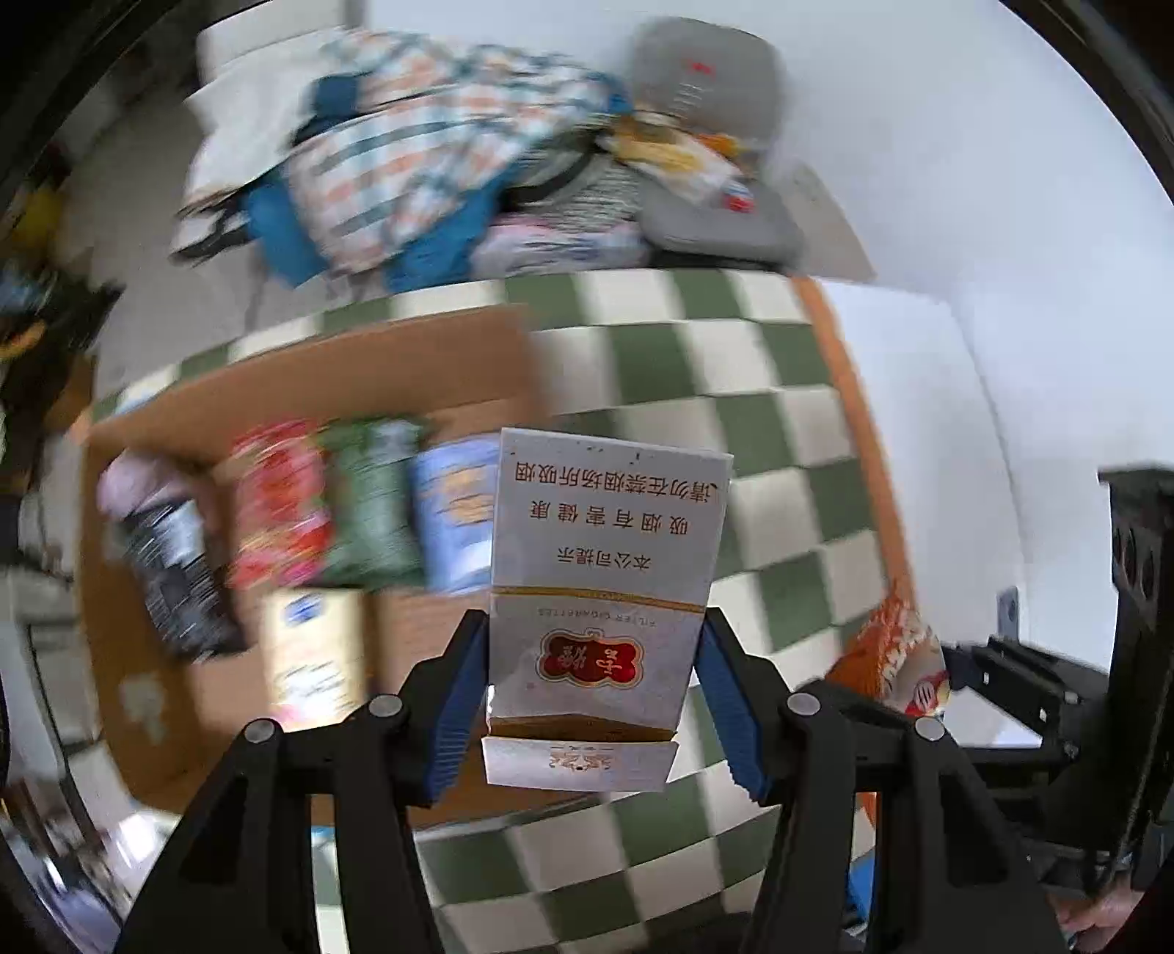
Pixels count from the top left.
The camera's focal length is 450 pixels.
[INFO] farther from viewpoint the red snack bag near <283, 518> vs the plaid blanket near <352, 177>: The plaid blanket.
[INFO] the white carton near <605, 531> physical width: 52 millimetres.
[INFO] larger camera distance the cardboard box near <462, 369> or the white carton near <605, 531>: The cardboard box.
